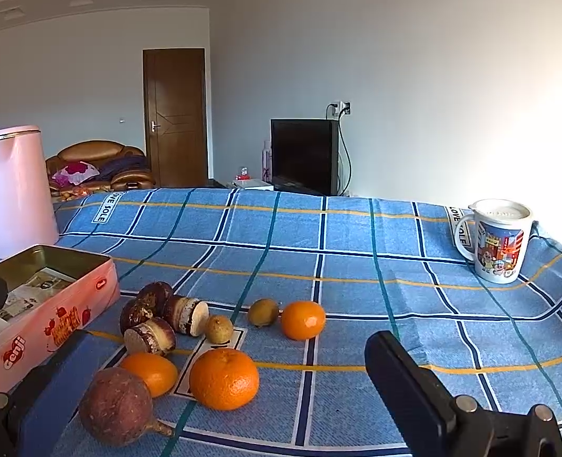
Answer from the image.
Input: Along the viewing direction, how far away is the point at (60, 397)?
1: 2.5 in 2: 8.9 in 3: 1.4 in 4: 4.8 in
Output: 1: 2.5 in
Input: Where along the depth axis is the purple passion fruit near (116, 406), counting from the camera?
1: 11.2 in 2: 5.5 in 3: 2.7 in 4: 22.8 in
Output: 2: 5.5 in
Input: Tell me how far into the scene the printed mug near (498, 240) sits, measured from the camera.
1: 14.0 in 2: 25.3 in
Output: 1: 14.0 in
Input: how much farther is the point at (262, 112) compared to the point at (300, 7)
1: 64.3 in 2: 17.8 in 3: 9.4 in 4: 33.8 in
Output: 4: 33.8 in
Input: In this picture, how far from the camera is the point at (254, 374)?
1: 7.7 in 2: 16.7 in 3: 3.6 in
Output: 1: 7.7 in
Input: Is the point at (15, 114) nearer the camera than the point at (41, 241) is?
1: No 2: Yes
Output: 1: No
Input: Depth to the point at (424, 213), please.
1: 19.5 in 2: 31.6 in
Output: 1: 19.5 in
